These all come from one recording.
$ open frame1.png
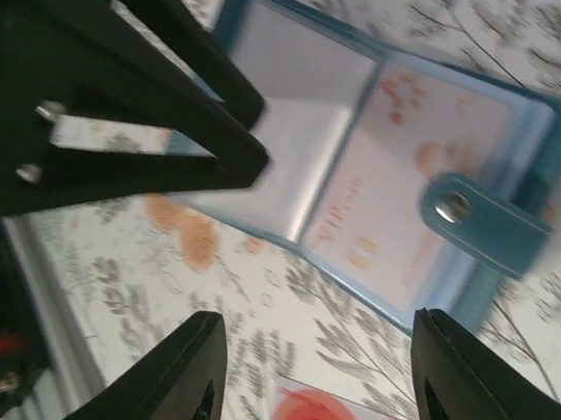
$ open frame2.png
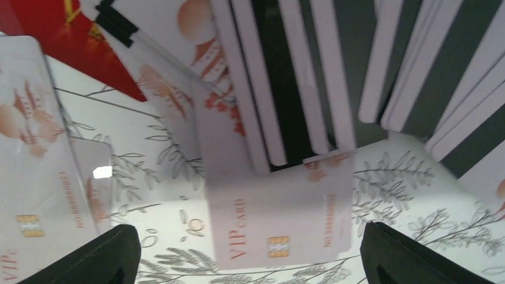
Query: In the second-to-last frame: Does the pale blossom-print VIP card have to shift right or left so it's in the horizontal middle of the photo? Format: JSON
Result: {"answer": "left"}
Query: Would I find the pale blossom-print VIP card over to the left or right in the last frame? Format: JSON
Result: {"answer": "left"}
